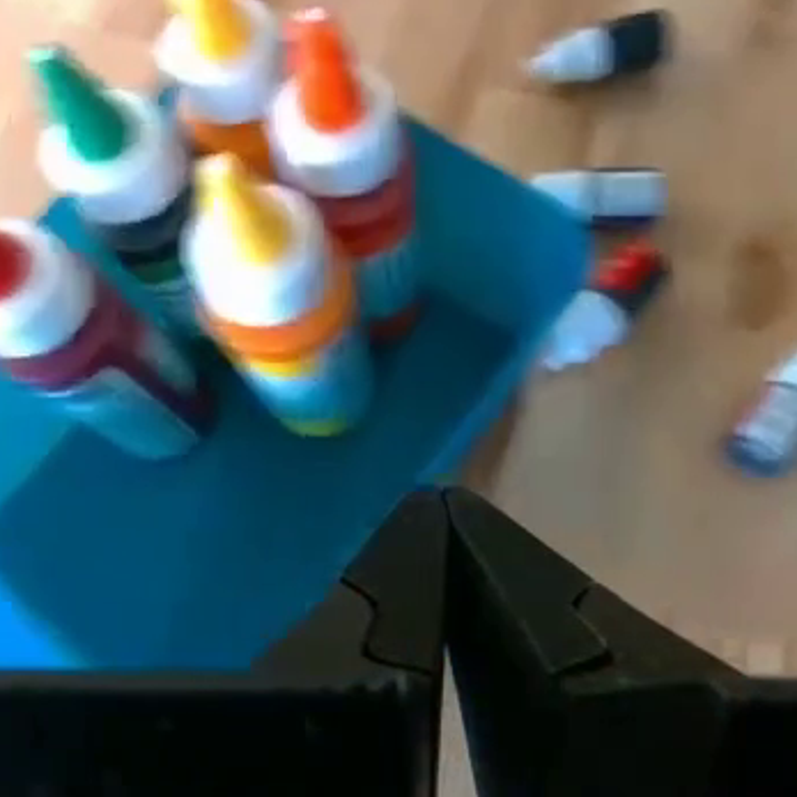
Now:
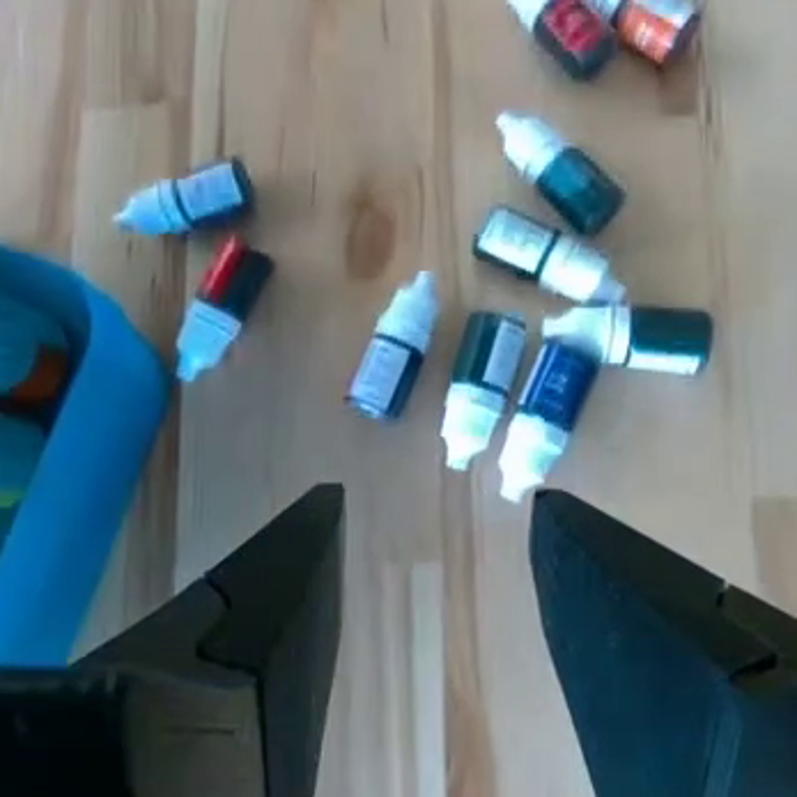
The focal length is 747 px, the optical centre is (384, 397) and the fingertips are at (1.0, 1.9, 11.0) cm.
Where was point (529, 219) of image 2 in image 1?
out of view
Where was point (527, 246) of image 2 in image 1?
out of view
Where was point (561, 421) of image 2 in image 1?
out of view
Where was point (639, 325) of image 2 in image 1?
out of view
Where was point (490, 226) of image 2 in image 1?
out of view
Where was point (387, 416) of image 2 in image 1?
[763, 470]
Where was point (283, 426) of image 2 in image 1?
[636, 448]
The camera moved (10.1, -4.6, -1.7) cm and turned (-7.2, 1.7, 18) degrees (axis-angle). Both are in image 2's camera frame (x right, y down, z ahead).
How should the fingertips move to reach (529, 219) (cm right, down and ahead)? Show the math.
Same point in image 1: out of view, so can't triangulate
Depth ≈ 23.0 cm
Right of the camera = (x - centre x) · depth / focal length = (529 - 384) · 23.0 / 747 = 4.5 cm
Down from the camera = (y - centre y) · depth / focal length = (219 - 397) · 23.0 / 747 = -5.5 cm
From the fingertips = (right, down, depth) - fingertips = (4.5, -5.5, 23.0) - (1.0, 1.9, 11.0) = (3.5, -7.4, 12.0) cm
Between the fingers? no
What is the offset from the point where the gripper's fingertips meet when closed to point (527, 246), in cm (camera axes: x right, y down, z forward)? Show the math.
Same point in image 1: out of view, so can't triangulate
Depth ≈ 22.8 cm
Right of the camera = (x - centre x) · depth / focal length = (527 - 384) · 22.8 / 747 = 4.4 cm
Down from the camera = (y - centre y) · depth / focal length = (246 - 397) · 22.8 / 747 = -4.6 cm
From the fingertips = (right, down, depth) - fingertips = (4.4, -4.6, 22.8) - (1.0, 1.9, 11.0) = (3.4, -6.5, 11.8) cm
Between the fingers? no
